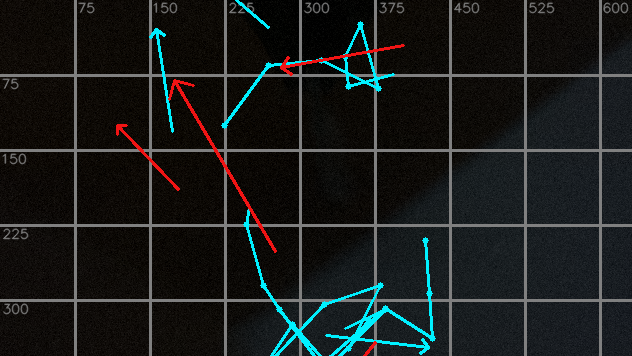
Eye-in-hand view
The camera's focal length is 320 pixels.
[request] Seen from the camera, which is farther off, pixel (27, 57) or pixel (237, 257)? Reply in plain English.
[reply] Pixel (237, 257) is further.
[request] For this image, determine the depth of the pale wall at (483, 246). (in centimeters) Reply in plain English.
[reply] Somewhere near 42.5 centimeters.
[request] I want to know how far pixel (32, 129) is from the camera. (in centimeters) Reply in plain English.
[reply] I'd estimate 37.9 centimeters.
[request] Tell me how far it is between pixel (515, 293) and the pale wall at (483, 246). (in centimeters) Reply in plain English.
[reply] Estimated: 7.3 centimeters.
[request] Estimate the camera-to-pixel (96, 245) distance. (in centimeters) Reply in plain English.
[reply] Its depth is about 46.8 centimeters.
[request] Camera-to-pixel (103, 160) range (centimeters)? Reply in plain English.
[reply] Roughly 41.4 centimeters from the viewpoint.
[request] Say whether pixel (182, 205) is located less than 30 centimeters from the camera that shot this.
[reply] no
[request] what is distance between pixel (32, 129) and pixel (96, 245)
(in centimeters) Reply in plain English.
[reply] Around 18.2 centimeters.
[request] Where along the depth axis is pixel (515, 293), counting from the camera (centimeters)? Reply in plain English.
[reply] Maybe 36.5 centimeters.
